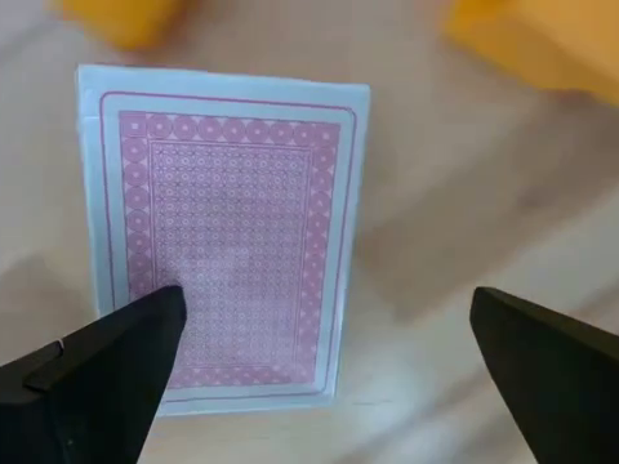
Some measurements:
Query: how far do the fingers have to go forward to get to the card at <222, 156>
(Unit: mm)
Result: It's 10 mm.
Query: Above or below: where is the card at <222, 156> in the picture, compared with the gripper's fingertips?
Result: In the picture, the card at <222, 156> is above the gripper's fingertips.
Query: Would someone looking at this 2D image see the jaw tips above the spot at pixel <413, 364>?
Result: Yes.
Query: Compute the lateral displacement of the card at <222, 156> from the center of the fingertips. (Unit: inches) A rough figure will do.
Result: Roughly 1 in to the left.
